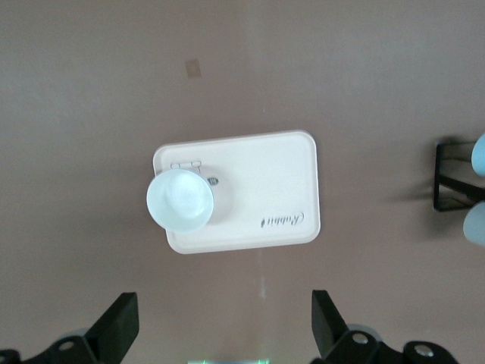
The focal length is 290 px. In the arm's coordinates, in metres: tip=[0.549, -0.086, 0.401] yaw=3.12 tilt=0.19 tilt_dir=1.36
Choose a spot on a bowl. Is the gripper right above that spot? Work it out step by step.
Bowl: at (180, 199)
Going straight down, the gripper lands at: (247, 159)
Gap right in the image ≈ -0.128 m
Gap up in the image ≈ -0.072 m
Image right, in the arm's axes = (cos(yaw), sin(yaw)) = (cos(3.12), sin(3.12)) = (-1.000, 0.022)
Image up, in the arm's axes = (-sin(yaw), cos(yaw)) = (-0.022, -1.000)
Move = gap right × image right + gap up × image up = -0.128 × (-1.000, 0.022) + (-0.072) × (-0.022, -1.000) = (0.130, 0.069) m
Goal = tip + move = (0.549, -0.086) + (0.130, 0.069) = (0.679, -0.017) m
Distance to move = √(0.130² + 0.069²) = 0.147 m
Lined up (within 0.02 m)? 0.147 ≥ 0.02, so no
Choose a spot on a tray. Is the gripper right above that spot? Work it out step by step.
Tray: at (265, 190)
Going straight down, the gripper lands at: (247, 159)
Gap right in the image ≈ 0.035 m
Gap up in the image ≈ -0.060 m
Image right, in the arm's axes = (cos(yaw), sin(yaw)) = (cos(3.12), sin(3.12)) = (-1.000, 0.022)
Image up, in the arm's axes = (-sin(yaw), cos(yaw)) = (-0.022, -1.000)
Move = gap right × image right + gap up × image up = 0.035 × (-1.000, 0.022) + (-0.060) × (-0.022, -1.000) = (-0.034, 0.061) m
Goal = tip + move = (0.549, -0.086) + (-0.034, 0.061) = (0.515, -0.025) m
Distance to move = √((-0.034)² + 0.061²) = 0.070 m
Lined up (within 0.02 m)? 0.070 ≥ 0.02, so no
